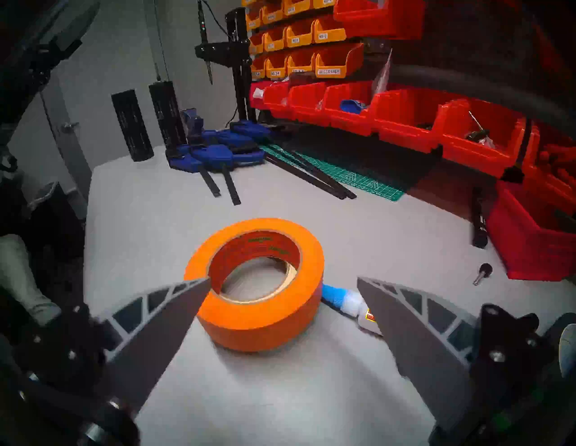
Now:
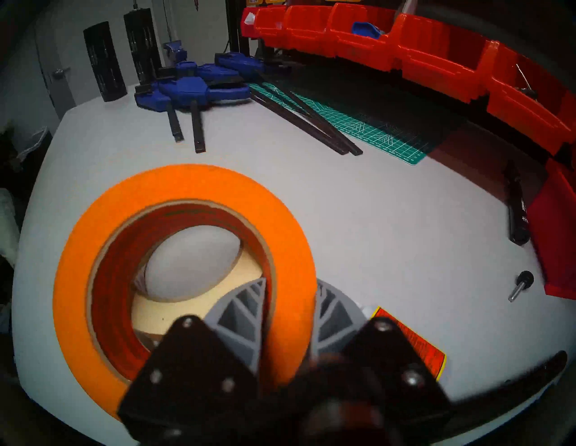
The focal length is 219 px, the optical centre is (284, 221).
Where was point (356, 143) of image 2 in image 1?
[351, 189]
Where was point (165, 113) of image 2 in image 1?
[198, 174]
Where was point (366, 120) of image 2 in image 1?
[357, 171]
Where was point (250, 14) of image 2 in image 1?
[257, 90]
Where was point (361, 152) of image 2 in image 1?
[355, 196]
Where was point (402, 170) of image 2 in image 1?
[388, 207]
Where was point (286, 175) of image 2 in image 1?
[304, 217]
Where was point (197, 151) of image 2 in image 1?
[235, 204]
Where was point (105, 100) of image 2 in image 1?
[135, 160]
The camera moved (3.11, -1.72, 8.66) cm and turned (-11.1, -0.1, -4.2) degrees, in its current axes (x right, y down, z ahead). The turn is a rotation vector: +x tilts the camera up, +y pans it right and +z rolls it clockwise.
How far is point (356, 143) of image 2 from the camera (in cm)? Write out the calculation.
Match in image 1: (351, 189)
Lens distortion: small
With the camera's turn undone = (351, 189) rotated by (11.1, 0.1, 4.2) degrees = (358, 149)
Disparity in y = 149 - 143 = 6 px, too small to triangulate
Depth ≈ 27.9 cm
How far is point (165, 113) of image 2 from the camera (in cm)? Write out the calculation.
Match in image 1: (198, 174)
Lens distortion: too large to triangulate
Depth ≈ 36.7 cm
